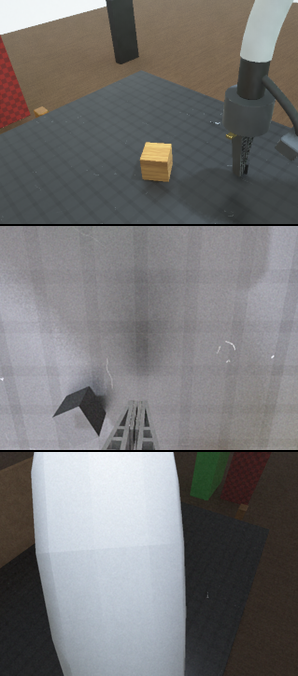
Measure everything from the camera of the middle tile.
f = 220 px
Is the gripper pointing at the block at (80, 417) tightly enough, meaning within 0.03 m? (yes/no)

no

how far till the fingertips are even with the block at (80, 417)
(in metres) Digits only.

0.005

